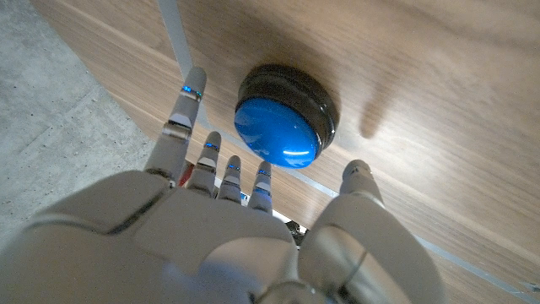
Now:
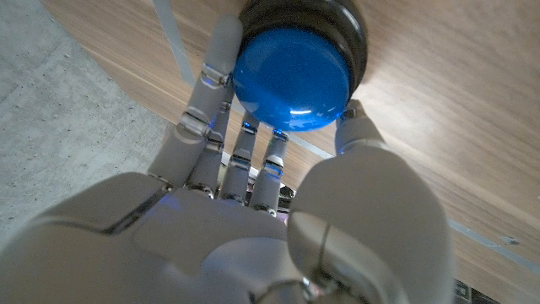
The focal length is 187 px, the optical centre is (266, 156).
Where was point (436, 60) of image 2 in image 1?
[429, 119]
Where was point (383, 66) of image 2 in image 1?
[382, 121]
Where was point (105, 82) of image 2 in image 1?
[124, 121]
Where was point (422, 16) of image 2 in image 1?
[411, 86]
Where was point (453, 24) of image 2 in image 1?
[439, 93]
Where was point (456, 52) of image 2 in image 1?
[446, 114]
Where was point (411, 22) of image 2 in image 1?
[403, 90]
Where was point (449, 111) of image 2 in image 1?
[447, 161]
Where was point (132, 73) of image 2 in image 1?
[150, 115]
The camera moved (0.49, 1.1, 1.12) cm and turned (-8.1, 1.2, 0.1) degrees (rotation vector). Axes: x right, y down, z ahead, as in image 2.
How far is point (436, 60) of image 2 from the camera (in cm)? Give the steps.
Match in image 1: (429, 119)
Lens distortion: small, but non-square pixels can throw off triangulation
Estimated depth ≈ 10.2 cm
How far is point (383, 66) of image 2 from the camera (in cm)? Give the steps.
Match in image 1: (382, 121)
Lens distortion: small, but non-square pixels can throw off triangulation
Estimated depth ≈ 11.7 cm
